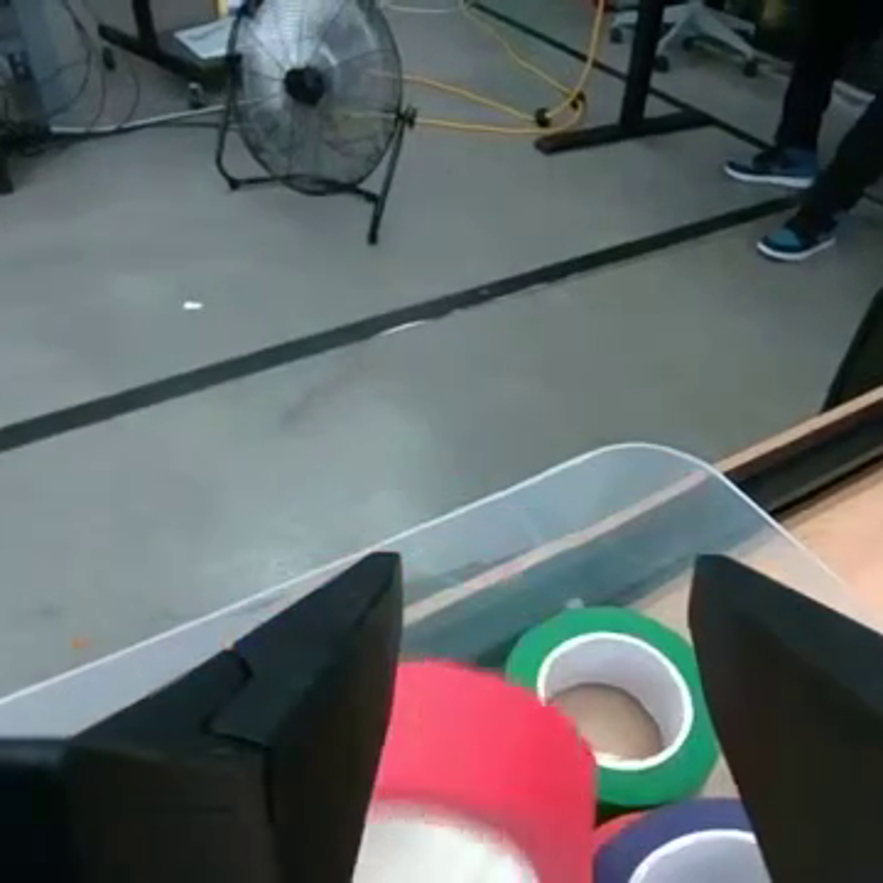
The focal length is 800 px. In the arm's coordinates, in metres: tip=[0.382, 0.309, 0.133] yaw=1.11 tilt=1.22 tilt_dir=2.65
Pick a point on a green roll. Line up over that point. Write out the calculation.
Green roll: at (597, 646)
Spot straight below the gripper: (479, 860)
Error right in the image ≈ 0.037 m
Error up in the image ≈ 0.070 m
Image right, in the arm's axes = (cos(yaw), sin(yaw)) = (cos(1.11), sin(1.11)) = (0.445, 0.896)
Image up, in the arm's axes = (-sin(yaw), cos(yaw)) = (-0.896, 0.445)
Move = error right * image right + error up * image up = 0.037 * (0.445, 0.896) + 0.070 * (-0.896, 0.445) = (-0.046, 0.064) m
Target = tip + move = (0.382, 0.309) + (-0.046, 0.064) = (0.336, 0.373) m
Distance to move = sqrt((-0.046)^2 + 0.064^2) = 0.079 m
Lined up before moving (within 0.02 m)? 0.079 >= 0.02, so no
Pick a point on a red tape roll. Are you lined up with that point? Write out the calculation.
Red tape roll: at (489, 761)
Spot straight below the gripper: (479, 860)
Error right in the image ≈ 0.000 m
Error up in the image ≈ 0.015 m
Image right, in the arm's axes = (cos(yaw), sin(yaw)) = (cos(1.11), sin(1.11)) = (0.445, 0.896)
Image up, in the arm's axes = (-sin(yaw), cos(yaw)) = (-0.896, 0.445)
Move = error right * image right + error up * image up = 0.000 * (0.445, 0.896) + 0.015 * (-0.896, 0.445) = (-0.013, 0.007) m
Target = tip + move = (0.382, 0.309) + (-0.013, 0.007) = (0.369, 0.316) m
Distance to move = sqrt((-0.013)^2 + 0.007^2) = 0.015 m
Lined up (within 0.02 m)? 0.015 < 0.02, so yes
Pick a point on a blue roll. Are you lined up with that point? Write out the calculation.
Blue roll: at (690, 844)
Spot straight below the gripper: (479, 860)
Error right in the image ≈ 0.047 m
Error up in the image ≈ 0.006 m
Image right, in the arm's axes = (cos(yaw), sin(yaw)) = (cos(1.11), sin(1.11)) = (0.445, 0.896)
Image up, in the arm's axes = (-sin(yaw), cos(yaw)) = (-0.896, 0.445)
Move = error right * image right + error up * image up = 0.047 * (0.445, 0.896) + 0.006 * (-0.896, 0.445) = (0.016, 0.045) m
Target = tip + move = (0.382, 0.309) + (0.016, 0.045) = (0.398, 0.354) m
Distance to move = sqrt(0.016^2 + 0.045^2) = 0.048 m
Lined up (within 0.02 m)? 0.048 >= 0.02, so no
